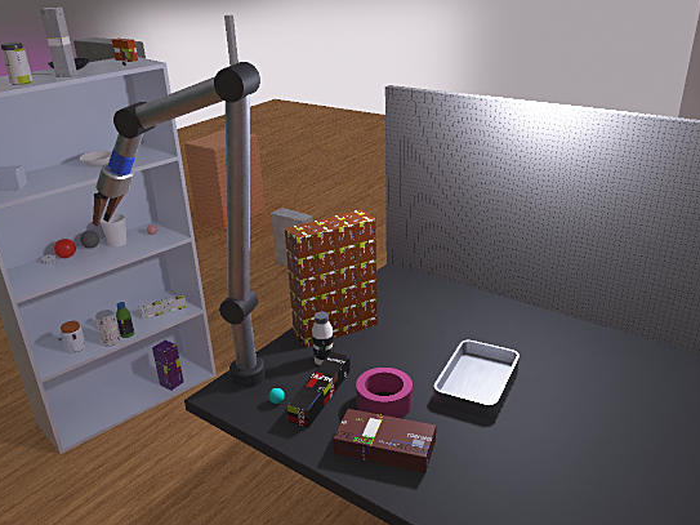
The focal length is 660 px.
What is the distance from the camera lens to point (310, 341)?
1483mm

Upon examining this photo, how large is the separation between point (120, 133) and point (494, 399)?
0.879m

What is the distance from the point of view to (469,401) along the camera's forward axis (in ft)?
4.109

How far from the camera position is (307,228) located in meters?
1.404

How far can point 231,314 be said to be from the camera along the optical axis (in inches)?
50.73

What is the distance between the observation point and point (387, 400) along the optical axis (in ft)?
4.049

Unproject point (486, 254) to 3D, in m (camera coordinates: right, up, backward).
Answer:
(0.341, 0.019, -1.656)

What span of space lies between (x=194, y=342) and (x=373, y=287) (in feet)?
4.881

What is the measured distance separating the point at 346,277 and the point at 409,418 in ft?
1.171

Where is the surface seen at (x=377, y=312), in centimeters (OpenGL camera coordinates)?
(6.3, -11.9, -154.8)

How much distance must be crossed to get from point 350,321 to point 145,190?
53.90 inches

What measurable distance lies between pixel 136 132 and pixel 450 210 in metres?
0.801

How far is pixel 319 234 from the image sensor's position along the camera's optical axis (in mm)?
1385

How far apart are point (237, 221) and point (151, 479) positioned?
140.7 cm

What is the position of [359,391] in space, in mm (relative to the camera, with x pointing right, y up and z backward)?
(17, -248, -1261)

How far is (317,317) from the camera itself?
4.535 ft

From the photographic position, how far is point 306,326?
1462 mm

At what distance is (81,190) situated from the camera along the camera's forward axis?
2378 millimetres
